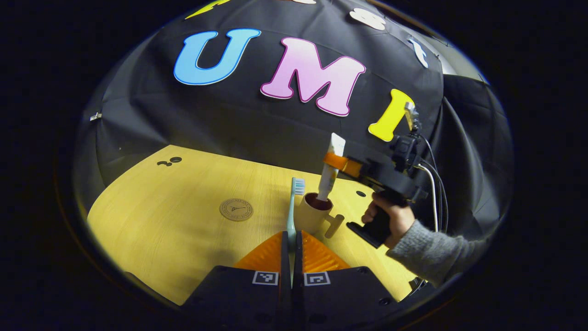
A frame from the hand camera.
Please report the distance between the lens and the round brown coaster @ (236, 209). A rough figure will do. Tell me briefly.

Roughly 0.36 meters from the viewpoint.

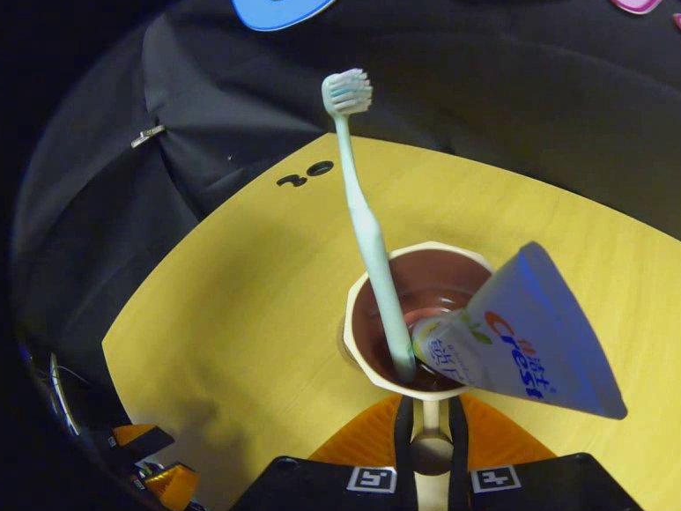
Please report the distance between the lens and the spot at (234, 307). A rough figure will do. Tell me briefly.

Roughly 0.38 meters from the viewpoint.

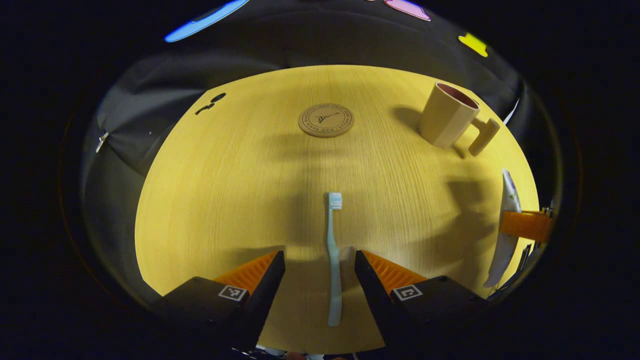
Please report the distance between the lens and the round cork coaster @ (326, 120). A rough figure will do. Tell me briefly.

Roughly 0.24 meters from the viewpoint.

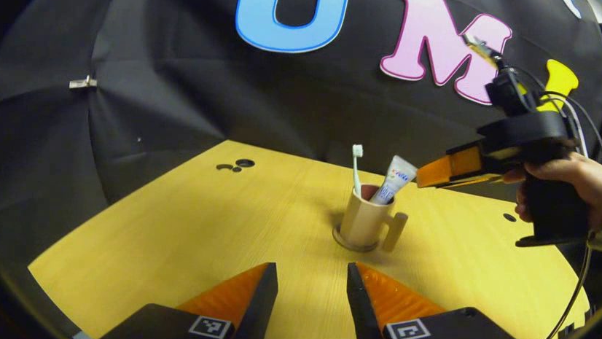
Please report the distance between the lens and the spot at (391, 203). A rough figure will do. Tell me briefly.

Roughly 0.35 meters from the viewpoint.

